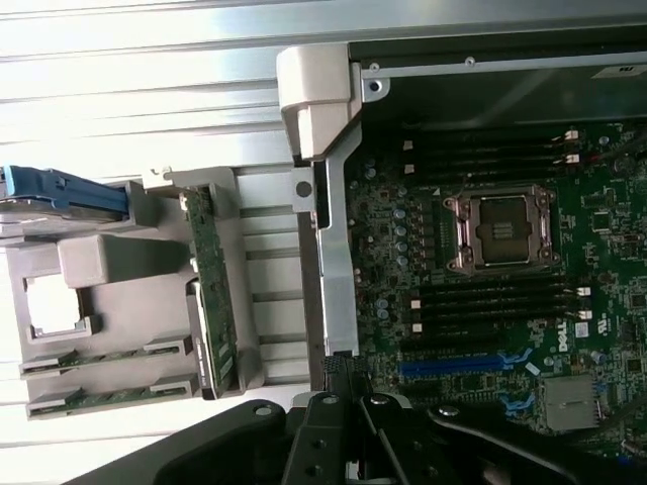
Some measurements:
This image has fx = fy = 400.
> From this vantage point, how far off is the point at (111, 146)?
0.37 meters
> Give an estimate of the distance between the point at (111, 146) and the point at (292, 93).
0.25 meters
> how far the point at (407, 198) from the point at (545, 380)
0.20 meters
